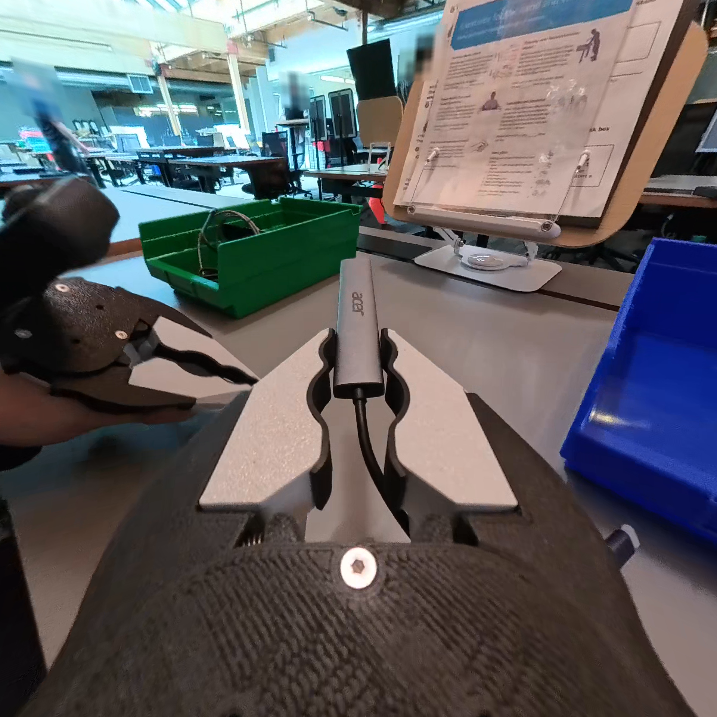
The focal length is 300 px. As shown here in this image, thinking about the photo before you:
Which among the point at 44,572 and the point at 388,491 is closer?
the point at 388,491

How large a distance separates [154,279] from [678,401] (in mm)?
726

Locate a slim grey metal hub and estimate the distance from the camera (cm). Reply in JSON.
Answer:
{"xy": [355, 329], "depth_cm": 14.1}

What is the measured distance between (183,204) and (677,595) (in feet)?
4.459

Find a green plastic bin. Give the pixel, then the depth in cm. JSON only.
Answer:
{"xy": [271, 264], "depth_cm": 41.2}

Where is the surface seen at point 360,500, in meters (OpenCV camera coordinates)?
(0.001, 0.096, 0.204)

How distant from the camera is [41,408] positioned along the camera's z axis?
0.584ft

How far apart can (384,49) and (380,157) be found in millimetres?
2188

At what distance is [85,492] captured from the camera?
0.696 feet

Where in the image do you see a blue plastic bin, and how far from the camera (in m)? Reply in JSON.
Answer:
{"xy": [659, 388], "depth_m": 0.281}

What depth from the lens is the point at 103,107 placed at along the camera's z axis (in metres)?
4.996

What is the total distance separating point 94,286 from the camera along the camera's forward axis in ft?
0.656

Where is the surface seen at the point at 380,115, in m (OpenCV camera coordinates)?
(0.129, -1.437, 1.779)

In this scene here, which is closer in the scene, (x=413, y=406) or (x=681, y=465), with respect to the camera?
(x=413, y=406)

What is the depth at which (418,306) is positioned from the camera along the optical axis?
0.433 meters

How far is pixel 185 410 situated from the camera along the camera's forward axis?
218 millimetres

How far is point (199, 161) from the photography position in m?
2.986

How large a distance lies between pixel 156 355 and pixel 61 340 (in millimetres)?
54

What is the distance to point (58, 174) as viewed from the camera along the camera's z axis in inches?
79.70

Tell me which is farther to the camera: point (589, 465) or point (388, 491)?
point (589, 465)
